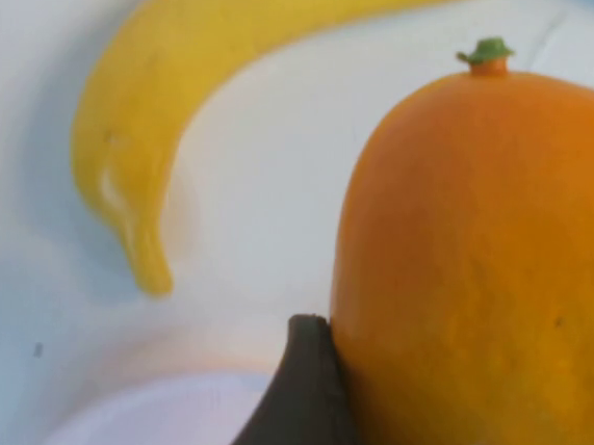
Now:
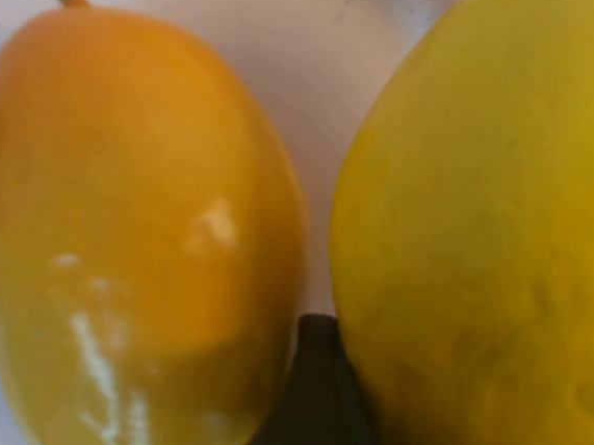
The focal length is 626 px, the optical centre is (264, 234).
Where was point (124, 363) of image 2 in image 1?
out of view
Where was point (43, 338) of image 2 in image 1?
out of view
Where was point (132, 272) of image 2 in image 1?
out of view
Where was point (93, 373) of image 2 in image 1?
out of view
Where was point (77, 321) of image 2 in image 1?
out of view
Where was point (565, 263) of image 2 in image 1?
out of view
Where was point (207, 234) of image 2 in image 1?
out of view
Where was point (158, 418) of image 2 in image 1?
out of view
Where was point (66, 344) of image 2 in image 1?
out of view
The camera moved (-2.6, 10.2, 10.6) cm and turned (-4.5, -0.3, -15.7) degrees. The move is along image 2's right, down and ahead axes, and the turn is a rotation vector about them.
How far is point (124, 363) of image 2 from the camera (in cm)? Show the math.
Match in image 1: out of view, so can't triangulate
Estimated depth ≈ 10.7 cm
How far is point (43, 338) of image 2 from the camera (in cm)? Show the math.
Match in image 1: out of view, so can't triangulate
Estimated depth ≈ 11.1 cm
